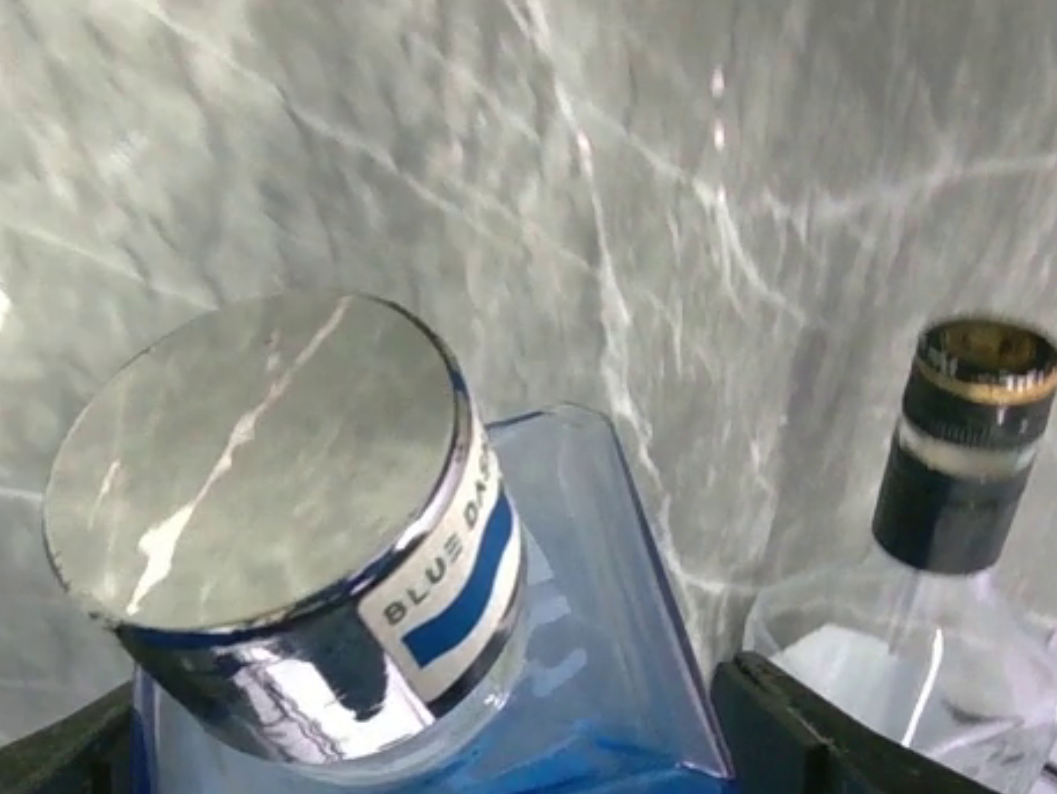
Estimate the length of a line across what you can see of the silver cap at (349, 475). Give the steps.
True size ≈ 3.5 cm
Edge pixels: (151, 674), (457, 368)
Size in the image = √((457 - 151)² + (674 - 368)²) = 433 px
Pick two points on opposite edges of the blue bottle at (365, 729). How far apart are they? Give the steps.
True size ≈ 5.9 cm
Edge pixels: (147, 779), (691, 656)
Size in the image = √((691 - 147)² + (779 - 656)²) = 558 px
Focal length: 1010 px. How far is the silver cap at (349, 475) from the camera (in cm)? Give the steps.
Depth = focal length · true size / size in the image = 1010 · 3.5 / 433 = 8.2 cm
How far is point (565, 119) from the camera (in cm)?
18.6
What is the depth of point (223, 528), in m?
0.079
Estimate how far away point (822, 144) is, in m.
0.230
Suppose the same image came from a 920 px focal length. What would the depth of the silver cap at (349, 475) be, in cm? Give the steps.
Depth = focal length · true size / size in the image = 920 · 3.5 / 433 = 7.4 cm
